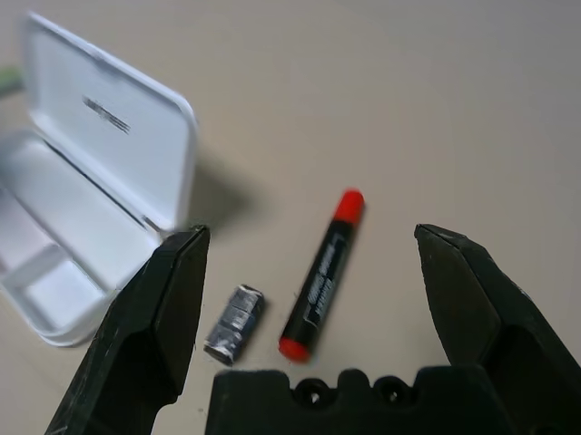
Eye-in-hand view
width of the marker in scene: 0.018 m
